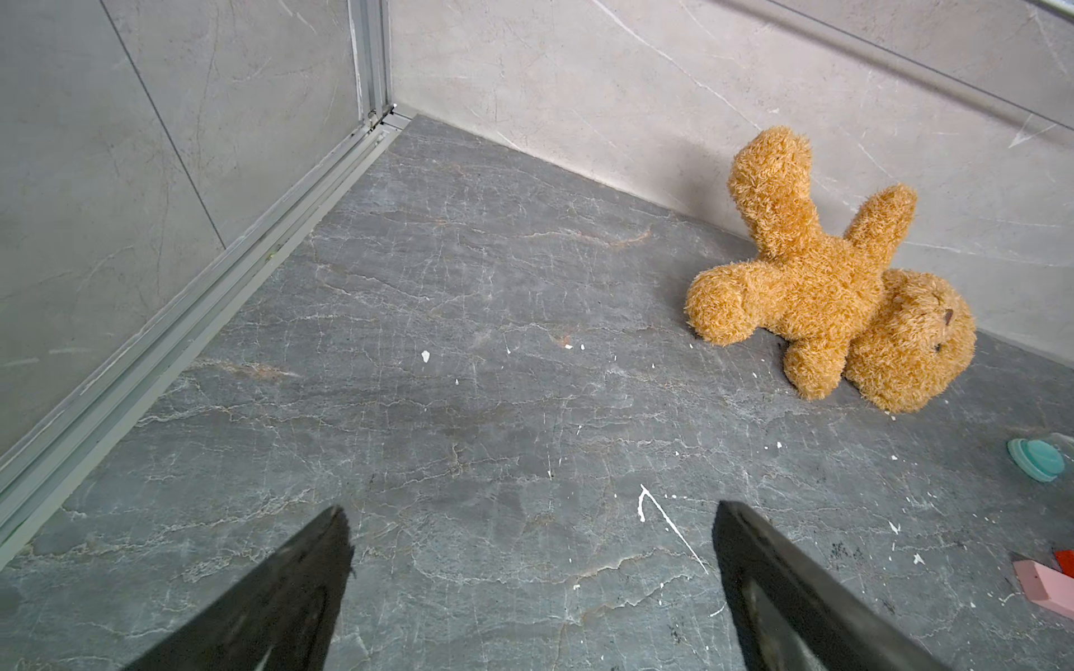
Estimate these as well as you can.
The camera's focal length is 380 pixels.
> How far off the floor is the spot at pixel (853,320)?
5.8 centimetres
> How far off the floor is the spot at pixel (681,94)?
11.6 centimetres
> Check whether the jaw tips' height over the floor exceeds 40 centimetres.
no
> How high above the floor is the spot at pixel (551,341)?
0.0 centimetres
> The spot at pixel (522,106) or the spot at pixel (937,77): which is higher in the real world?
the spot at pixel (937,77)
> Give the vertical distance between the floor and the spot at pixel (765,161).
13.4 centimetres
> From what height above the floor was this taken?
27.8 centimetres
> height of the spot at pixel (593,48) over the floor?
12.6 centimetres
